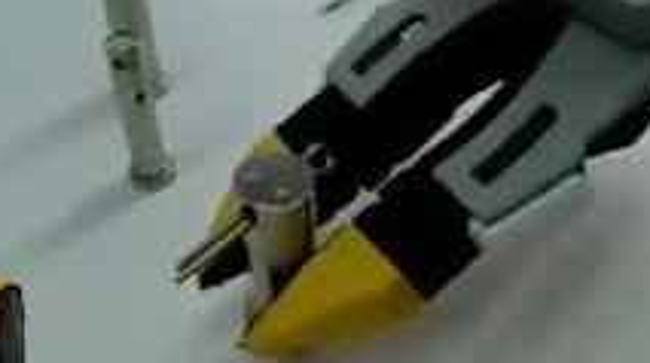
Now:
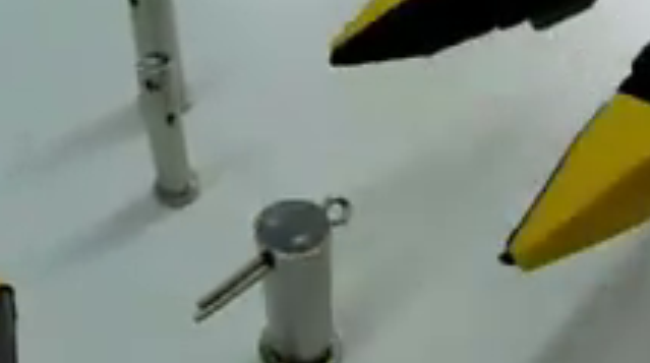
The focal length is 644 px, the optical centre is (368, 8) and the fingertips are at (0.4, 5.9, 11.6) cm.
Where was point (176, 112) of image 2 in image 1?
[147, 93]
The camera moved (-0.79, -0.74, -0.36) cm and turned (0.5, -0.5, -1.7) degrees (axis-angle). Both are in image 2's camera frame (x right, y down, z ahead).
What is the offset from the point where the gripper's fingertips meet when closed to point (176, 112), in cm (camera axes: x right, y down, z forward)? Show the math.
Same point in image 1: (147, 93)
Lens distortion: too large to triangulate
Estimated depth ≈ 21.6 cm
Right of the camera ≈ -6.7 cm
Down from the camera ≈ 3.6 cm
Offset = (right, down, depth) - fingertips = (-6.7, 3.6, 21.6) - (0.4, 5.9, 11.6) = (-7.1, -2.3, 10.0) cm
Is that point where the fingertips would close? no
